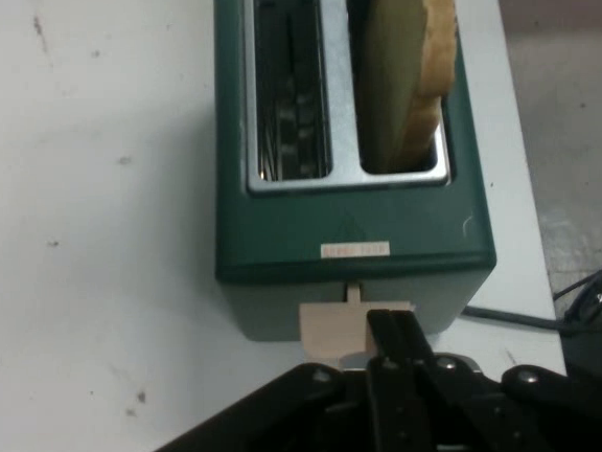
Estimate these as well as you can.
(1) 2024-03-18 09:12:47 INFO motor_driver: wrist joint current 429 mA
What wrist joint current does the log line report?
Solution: The log line reports a wrist joint current of 429 mA.
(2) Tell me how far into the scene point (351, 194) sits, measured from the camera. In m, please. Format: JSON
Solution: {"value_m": 0.283}
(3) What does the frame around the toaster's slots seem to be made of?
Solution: It seems to be made of shiny, silver-coloured metal.
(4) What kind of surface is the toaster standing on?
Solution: It is standing on a white tabletop with some small dark specks and marks.
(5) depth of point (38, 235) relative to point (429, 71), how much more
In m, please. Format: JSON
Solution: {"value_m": 0.200}
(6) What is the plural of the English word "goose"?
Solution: The plural of "goose" is "geese".
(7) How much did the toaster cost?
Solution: The photo doesn't show the toaster's price, so I can't tell.
